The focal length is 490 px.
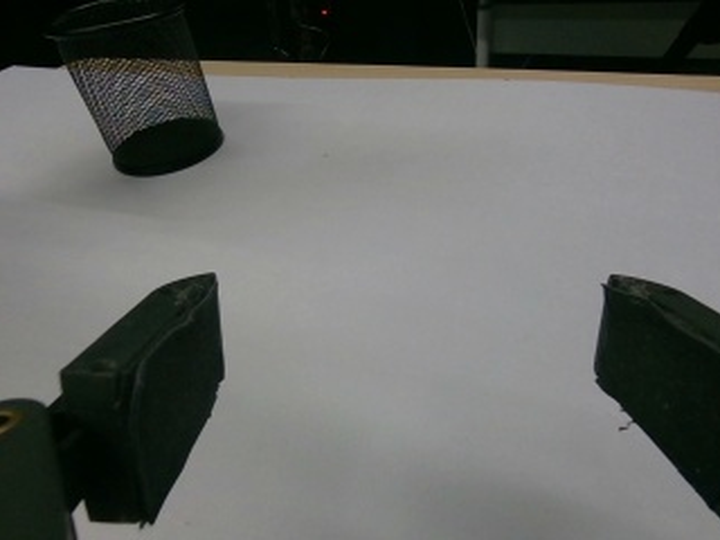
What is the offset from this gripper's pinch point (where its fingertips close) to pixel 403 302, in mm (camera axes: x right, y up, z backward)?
(10, -6, -110)

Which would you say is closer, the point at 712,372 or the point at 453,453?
the point at 712,372

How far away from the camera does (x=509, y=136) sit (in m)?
0.328

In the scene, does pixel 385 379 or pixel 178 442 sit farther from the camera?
pixel 385 379

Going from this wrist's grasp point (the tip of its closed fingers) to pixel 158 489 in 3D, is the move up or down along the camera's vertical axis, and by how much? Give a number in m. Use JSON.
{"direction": "down", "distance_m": 0.022}

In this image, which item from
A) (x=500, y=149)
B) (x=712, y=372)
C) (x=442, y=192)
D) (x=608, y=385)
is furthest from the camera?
(x=500, y=149)

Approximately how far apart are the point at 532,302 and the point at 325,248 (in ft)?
0.352

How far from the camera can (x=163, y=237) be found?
0.284m

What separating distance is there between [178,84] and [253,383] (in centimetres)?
22.1

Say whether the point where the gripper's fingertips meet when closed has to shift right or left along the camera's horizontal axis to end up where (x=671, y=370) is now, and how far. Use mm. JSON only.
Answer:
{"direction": "right", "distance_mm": 40}

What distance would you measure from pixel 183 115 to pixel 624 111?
30.4 centimetres

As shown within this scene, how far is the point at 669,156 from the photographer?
11.36 inches

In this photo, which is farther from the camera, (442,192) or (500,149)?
(500,149)

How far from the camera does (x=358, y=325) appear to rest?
21.5cm

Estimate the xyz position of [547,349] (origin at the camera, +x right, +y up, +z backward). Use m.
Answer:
(0.075, -0.032, -0.193)

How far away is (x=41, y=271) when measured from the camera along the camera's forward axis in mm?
272

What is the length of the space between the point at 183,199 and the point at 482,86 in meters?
0.250

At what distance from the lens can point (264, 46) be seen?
1.638m

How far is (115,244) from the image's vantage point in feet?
0.933

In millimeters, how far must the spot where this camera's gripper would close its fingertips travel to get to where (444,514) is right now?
79

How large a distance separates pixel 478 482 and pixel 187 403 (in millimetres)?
115

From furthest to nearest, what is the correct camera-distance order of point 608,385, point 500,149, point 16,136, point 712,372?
point 16,136 → point 500,149 → point 608,385 → point 712,372

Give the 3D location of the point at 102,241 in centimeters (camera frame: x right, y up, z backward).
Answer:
(-15.1, 1.7, -28.7)

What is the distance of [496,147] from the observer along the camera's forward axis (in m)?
0.320

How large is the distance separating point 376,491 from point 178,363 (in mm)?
109

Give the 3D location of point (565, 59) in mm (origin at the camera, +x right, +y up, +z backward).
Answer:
(709, 724, -1665)

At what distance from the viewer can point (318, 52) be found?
1749 mm
